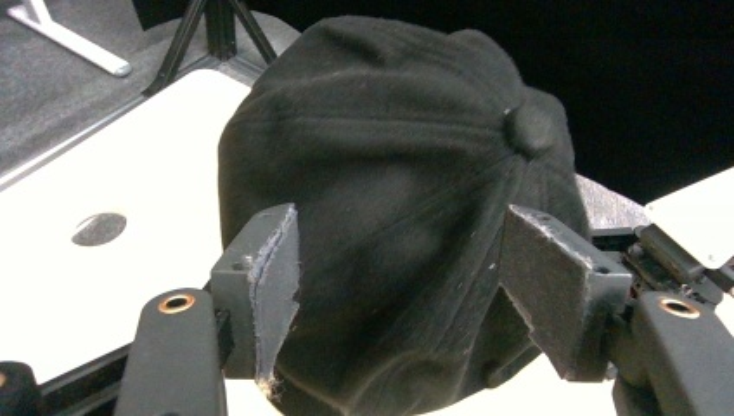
<question>need distance the cap @ <390, 174> to the spot at <182, 42>
(a) 438 millimetres
(b) 1456 millimetres
(c) 799 millimetres</question>
<answer>b</answer>
<question>Straight-line distance, the spot at <116, 208> to the spot at <655, 250>?
(a) 1304 millimetres
(b) 471 millimetres
(c) 784 millimetres
(d) 283 millimetres</question>
<answer>b</answer>
<question>the depth at the cap @ <390, 174>?
(a) 77 millimetres
(b) 147 millimetres</question>
<answer>b</answer>
<question>What's the depth to the spot at <116, 208>?
(a) 1377 millimetres
(b) 2679 millimetres
(c) 708 millimetres
(d) 364 millimetres</question>
<answer>d</answer>
